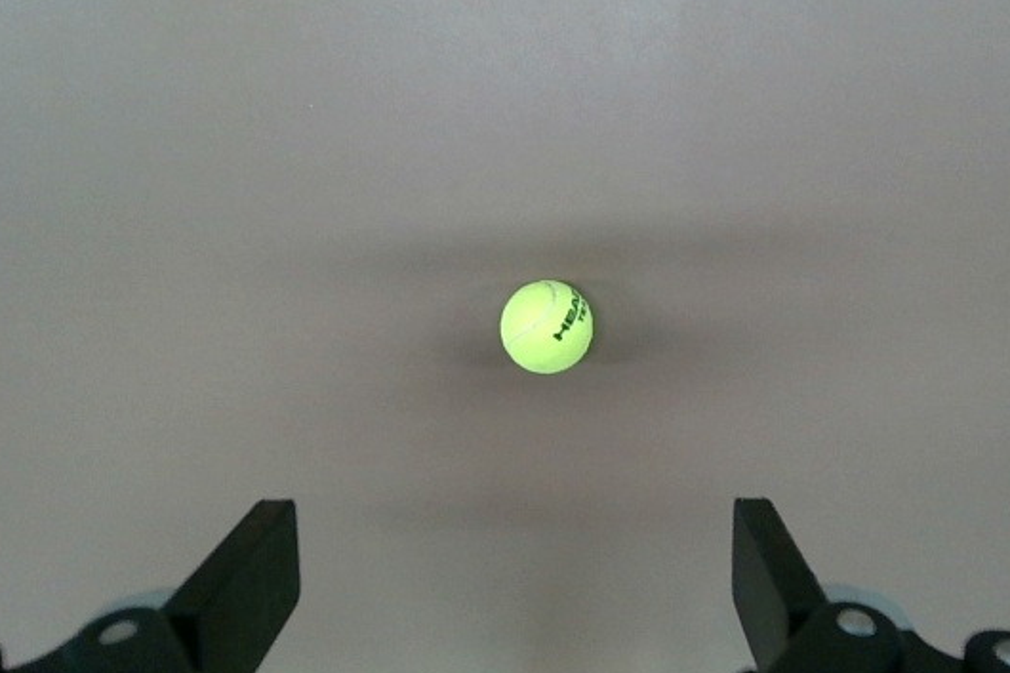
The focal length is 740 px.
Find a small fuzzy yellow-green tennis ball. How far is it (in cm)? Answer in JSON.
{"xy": [547, 317], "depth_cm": 48.1}
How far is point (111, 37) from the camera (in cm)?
53.5
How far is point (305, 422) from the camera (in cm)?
58.9
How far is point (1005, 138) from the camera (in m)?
0.529
